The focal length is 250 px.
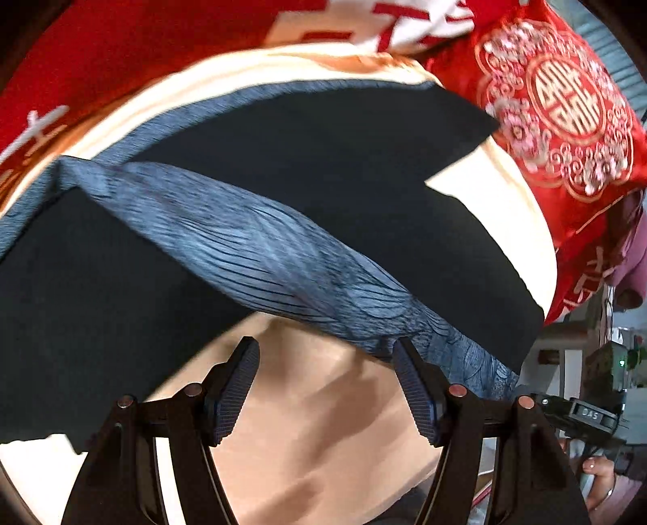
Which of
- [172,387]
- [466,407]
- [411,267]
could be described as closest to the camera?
[466,407]

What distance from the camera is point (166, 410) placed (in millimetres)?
65

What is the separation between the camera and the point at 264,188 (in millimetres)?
155

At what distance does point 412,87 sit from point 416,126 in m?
0.09

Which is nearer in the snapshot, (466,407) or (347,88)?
(466,407)

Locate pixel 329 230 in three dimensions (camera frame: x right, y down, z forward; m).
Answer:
(0.002, -0.028, 0.161)

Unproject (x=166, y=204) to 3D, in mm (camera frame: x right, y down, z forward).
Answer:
(-97, -42, 125)

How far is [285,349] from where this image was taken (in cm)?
14.1

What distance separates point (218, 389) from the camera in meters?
0.07

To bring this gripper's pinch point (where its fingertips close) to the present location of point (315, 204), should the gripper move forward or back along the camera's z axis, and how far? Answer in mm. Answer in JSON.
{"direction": "forward", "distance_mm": 33}

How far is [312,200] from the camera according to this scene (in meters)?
0.16

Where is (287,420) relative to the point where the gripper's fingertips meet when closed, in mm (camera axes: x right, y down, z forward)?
(-23, 53, 2)

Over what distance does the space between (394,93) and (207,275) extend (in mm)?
282

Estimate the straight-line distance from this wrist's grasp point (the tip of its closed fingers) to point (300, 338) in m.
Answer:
0.02

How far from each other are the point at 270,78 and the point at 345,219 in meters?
0.17

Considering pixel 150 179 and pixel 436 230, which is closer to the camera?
pixel 150 179

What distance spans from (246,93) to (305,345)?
0.696 ft

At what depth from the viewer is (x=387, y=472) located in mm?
145

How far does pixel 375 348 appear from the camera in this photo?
151 millimetres

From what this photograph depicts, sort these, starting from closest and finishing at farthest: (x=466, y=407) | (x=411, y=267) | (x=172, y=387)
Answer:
(x=466, y=407)
(x=172, y=387)
(x=411, y=267)

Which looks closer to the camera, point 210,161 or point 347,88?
point 210,161

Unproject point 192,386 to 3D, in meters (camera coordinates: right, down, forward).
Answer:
(-0.048, 0.040, 0.074)

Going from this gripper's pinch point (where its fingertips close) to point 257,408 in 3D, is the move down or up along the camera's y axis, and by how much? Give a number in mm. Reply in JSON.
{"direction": "down", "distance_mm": 44}

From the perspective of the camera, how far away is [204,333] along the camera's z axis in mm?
127

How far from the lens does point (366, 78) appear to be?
9.08 inches

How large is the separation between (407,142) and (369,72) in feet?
0.45

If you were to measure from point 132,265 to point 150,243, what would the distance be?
0.02 m
